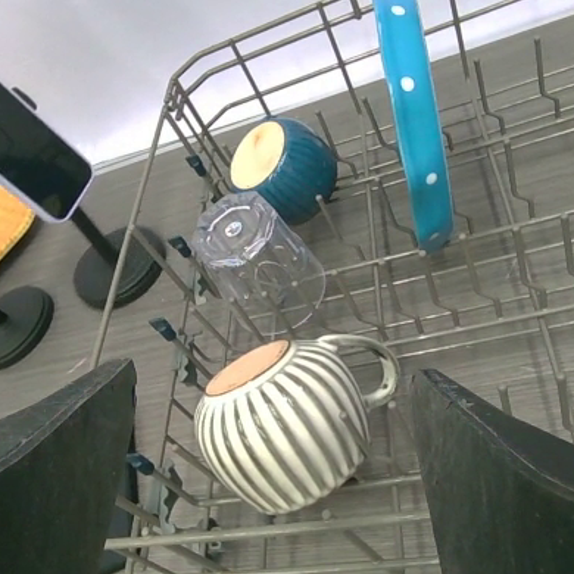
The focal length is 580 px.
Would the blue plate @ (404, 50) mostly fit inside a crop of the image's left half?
no
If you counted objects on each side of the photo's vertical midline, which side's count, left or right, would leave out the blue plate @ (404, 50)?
left
